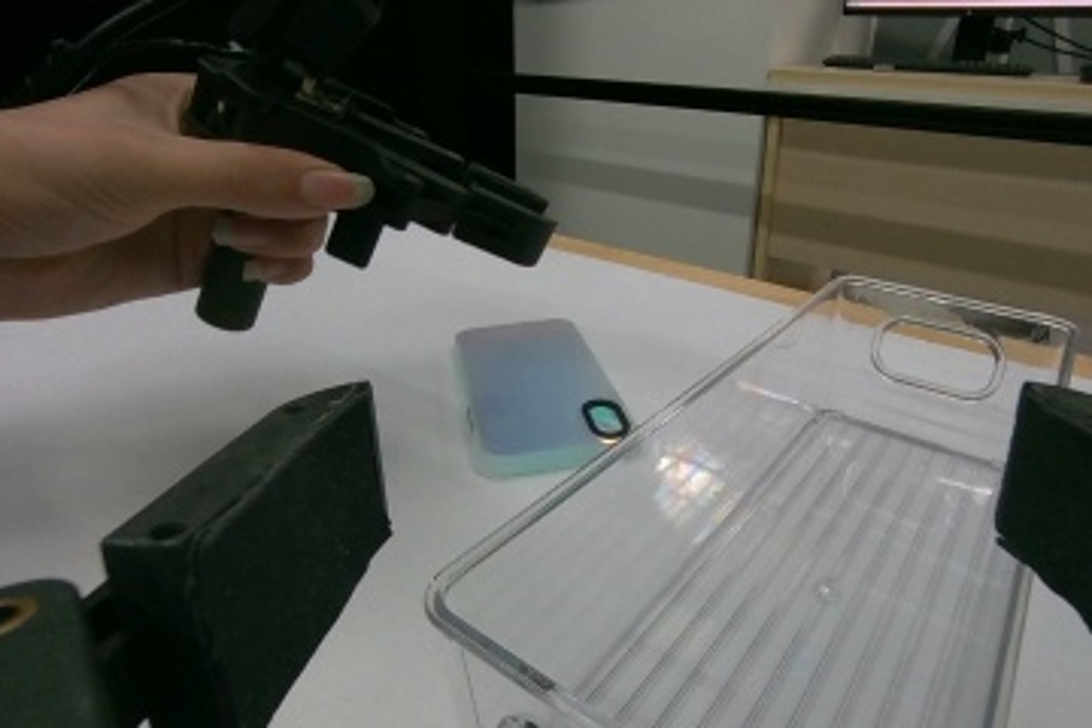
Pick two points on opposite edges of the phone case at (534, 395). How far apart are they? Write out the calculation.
Actual size ≈ 7.3 cm
Opposite edges: (467, 407), (611, 383)
Size in the image = √((611 - 467)² + (407 - 383)²) = 146 px
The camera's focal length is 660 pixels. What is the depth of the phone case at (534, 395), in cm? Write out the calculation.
Distance from the camera = focal length × actual size / size in the image = 660 × 7.3 / 146 = 33.0 cm
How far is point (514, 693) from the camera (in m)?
0.115
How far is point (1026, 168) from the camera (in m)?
1.244
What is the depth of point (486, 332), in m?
0.401
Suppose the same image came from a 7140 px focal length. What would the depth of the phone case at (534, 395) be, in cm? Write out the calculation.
Distance from the camera = focal length × actual size / size in the image = 7140 × 7.3 / 146 = 357.0 cm
